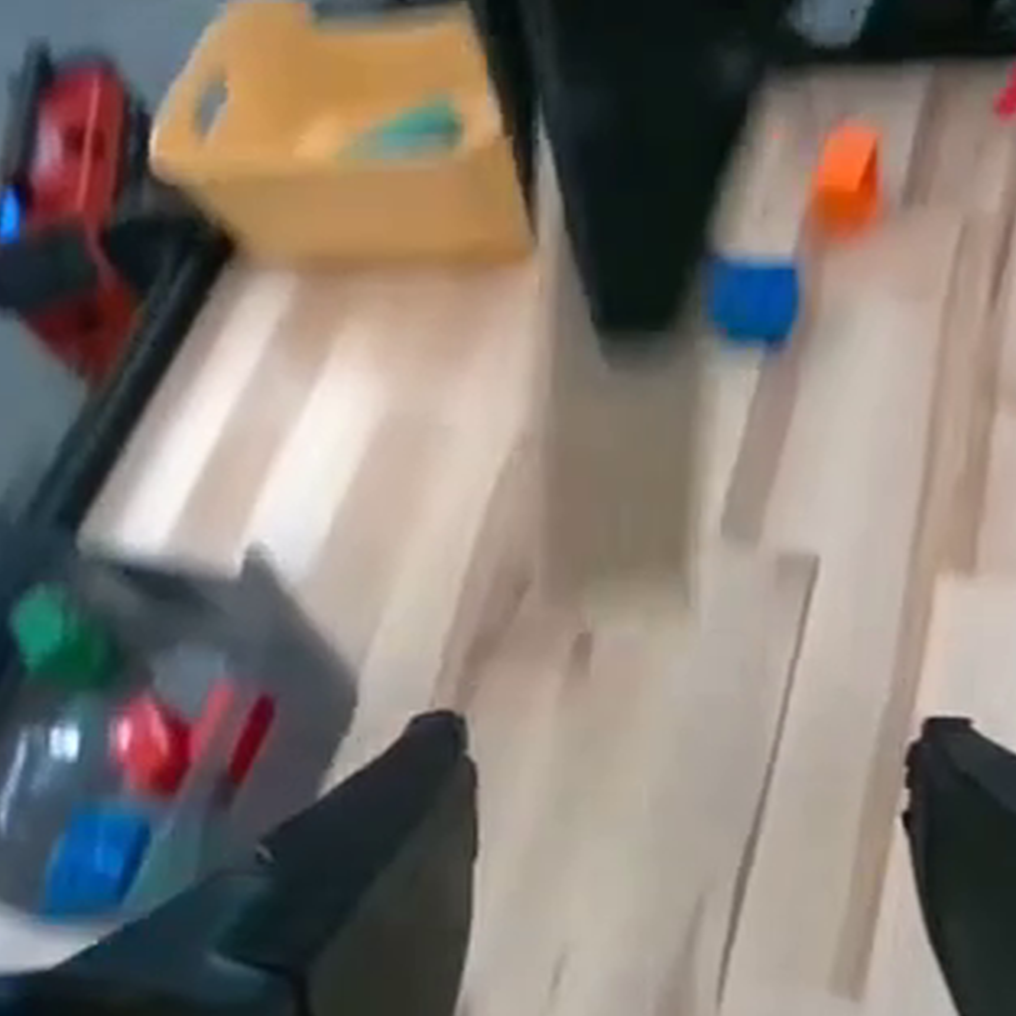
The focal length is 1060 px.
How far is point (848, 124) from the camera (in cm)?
51.3
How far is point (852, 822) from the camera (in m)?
0.355
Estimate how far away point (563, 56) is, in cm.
11.5
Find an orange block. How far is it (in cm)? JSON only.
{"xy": [845, 173], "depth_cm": 46.2}
